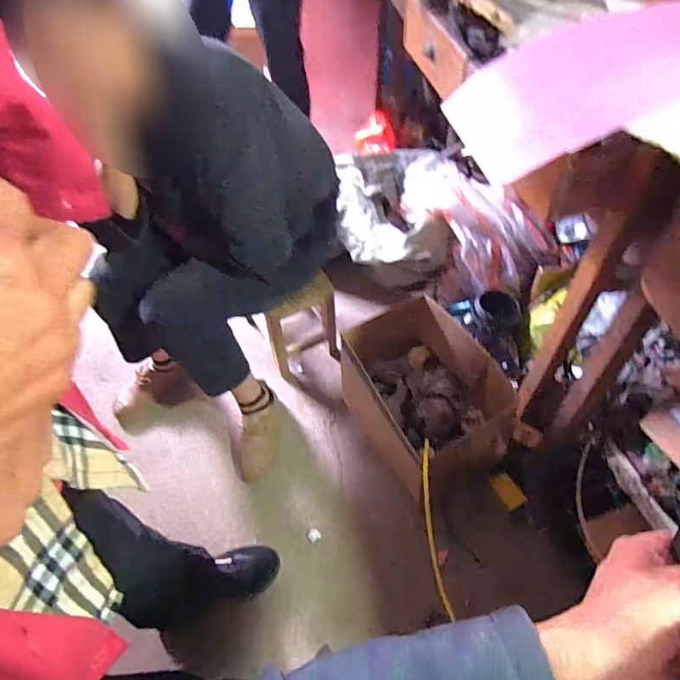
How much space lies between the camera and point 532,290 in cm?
125.9

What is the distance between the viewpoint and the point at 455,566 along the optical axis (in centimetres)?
100.1

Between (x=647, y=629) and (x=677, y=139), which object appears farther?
(x=677, y=139)

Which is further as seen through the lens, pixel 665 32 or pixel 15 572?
pixel 665 32

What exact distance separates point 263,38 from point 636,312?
1.266 meters

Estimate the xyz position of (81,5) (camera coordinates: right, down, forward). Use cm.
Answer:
(-34.6, -44.8, 67.4)

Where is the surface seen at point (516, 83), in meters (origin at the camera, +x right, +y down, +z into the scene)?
(0.250, -0.363, 0.703)

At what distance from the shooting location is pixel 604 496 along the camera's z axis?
2.896 ft

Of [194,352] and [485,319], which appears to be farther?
[485,319]

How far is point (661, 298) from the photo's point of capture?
2.024ft

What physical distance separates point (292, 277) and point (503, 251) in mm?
566

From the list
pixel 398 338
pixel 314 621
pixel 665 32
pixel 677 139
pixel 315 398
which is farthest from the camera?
pixel 315 398

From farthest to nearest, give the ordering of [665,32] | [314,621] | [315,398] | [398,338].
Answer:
[315,398], [398,338], [314,621], [665,32]

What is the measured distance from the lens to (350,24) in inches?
61.01

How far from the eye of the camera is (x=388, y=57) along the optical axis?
152.9cm

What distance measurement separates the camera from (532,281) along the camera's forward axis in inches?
49.79

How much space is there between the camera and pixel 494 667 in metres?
0.296

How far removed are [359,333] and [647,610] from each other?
0.917 m

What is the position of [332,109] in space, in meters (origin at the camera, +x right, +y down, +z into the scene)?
(-0.026, -0.791, 1.712)

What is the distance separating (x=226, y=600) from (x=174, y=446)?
41.1 cm

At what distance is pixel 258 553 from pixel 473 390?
1.918ft

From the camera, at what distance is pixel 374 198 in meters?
1.406

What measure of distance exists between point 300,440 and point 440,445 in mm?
338
